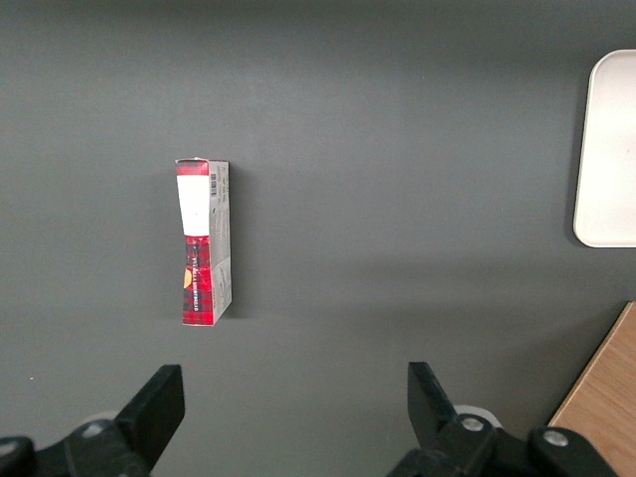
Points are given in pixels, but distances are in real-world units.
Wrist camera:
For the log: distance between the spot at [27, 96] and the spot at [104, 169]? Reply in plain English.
They're about 13.5 centimetres apart.
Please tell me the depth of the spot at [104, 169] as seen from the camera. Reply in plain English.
About 53.4 centimetres from the camera.
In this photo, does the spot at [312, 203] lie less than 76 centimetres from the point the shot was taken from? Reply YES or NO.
YES
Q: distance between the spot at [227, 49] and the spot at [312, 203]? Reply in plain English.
~23.3 centimetres
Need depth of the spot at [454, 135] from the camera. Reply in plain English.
It's about 52.7 centimetres away.
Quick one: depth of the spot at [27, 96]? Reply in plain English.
That's 51.8 centimetres.
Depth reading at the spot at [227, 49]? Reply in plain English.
Close to 50.6 centimetres.
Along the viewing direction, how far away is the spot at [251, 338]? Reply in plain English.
58.4 centimetres.
